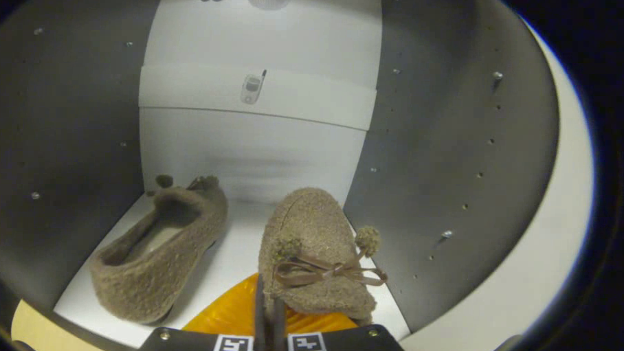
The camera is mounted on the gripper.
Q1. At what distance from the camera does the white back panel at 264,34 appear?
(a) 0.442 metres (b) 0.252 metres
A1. (b)

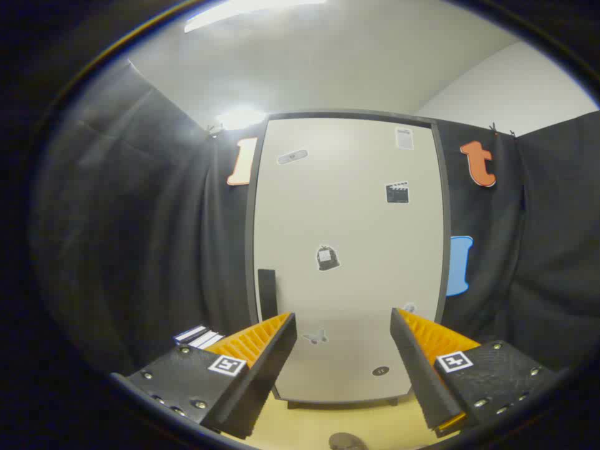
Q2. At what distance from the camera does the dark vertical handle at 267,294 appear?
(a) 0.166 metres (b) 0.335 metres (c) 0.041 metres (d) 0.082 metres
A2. (b)

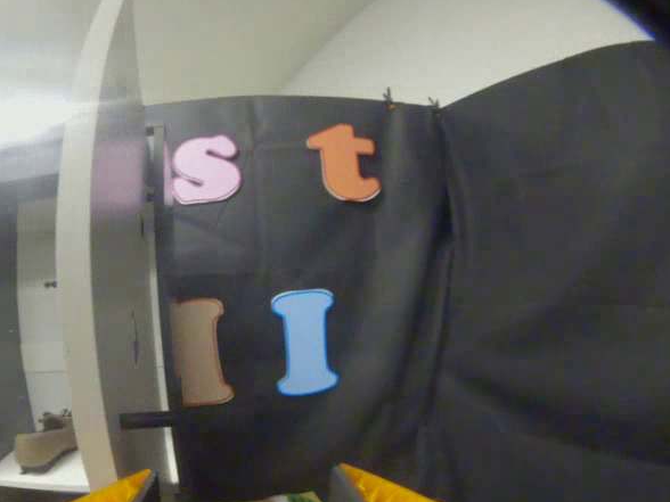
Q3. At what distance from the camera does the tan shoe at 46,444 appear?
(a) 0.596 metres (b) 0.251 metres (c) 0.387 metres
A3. (c)

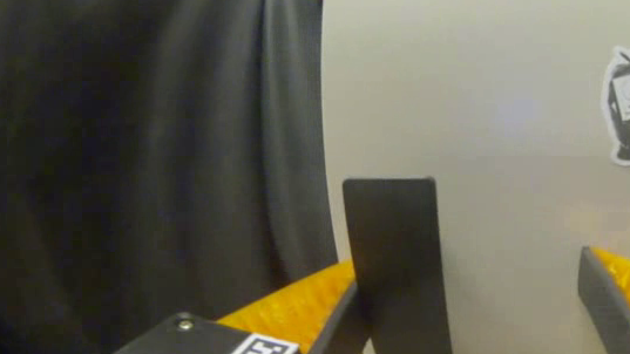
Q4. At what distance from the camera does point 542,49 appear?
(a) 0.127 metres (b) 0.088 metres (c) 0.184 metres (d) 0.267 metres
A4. (a)

